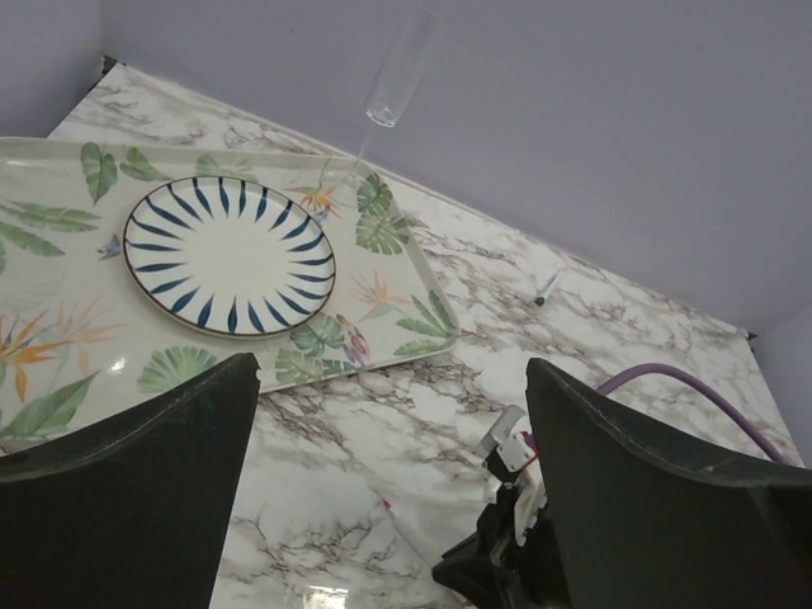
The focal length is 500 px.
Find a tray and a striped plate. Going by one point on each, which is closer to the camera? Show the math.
Tray: at (382, 298), depth ≈ 57.1 cm
Striped plate: at (229, 254), depth ≈ 50.0 cm
Depths: 50.0 < 57.1
Closer to the camera: striped plate
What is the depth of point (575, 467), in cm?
10.4
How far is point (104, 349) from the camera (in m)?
0.405
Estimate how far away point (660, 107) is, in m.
0.634
